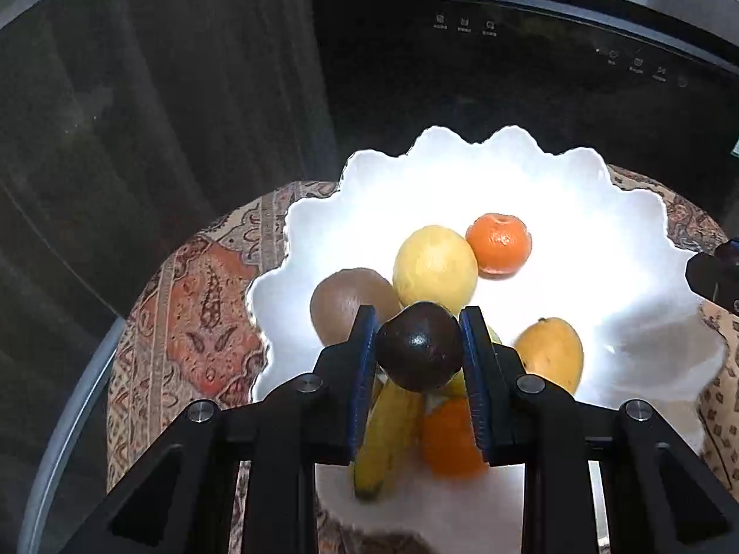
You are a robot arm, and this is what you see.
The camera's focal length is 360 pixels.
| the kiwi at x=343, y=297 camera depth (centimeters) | 19 |
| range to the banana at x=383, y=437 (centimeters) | 16 |
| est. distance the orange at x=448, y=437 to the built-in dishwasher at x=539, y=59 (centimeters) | 36 |
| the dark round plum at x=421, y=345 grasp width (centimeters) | 3 |
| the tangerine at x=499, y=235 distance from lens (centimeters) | 24 |
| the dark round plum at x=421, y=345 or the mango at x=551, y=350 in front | dark round plum |
